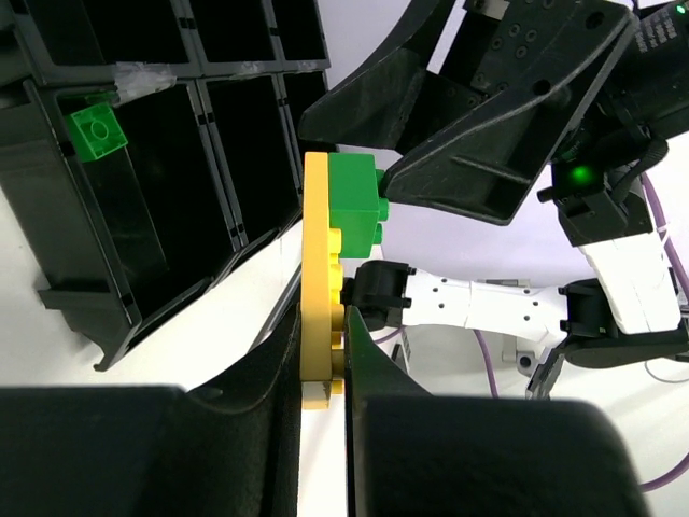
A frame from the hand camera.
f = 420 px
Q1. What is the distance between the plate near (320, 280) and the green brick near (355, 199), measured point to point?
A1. 4 centimeters

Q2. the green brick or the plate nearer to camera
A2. the plate

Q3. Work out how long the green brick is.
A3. 4 centimeters

